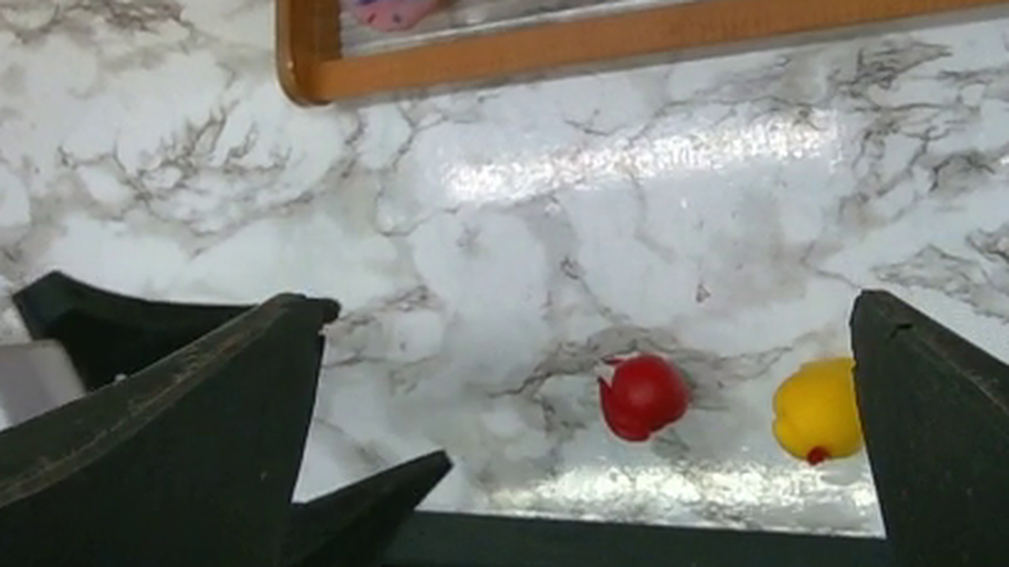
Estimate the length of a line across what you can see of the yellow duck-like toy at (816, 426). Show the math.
Real span ≈ 3.9 cm
Endpoints: (808, 364), (821, 461)
Span in the image = √((821 - 808)² + (461 - 364)²) = 98 px
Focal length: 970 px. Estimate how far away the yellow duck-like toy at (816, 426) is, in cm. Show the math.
Depth = focal length · real span / span in the image = 970 · 3.9 / 98 = 38.6 cm
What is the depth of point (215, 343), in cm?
12.0
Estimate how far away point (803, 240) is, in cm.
43.7
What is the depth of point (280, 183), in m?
0.561
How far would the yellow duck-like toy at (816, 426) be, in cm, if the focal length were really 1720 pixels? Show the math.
Depth = focal length · real span / span in the image = 1720 · 3.9 / 98 = 68.4 cm
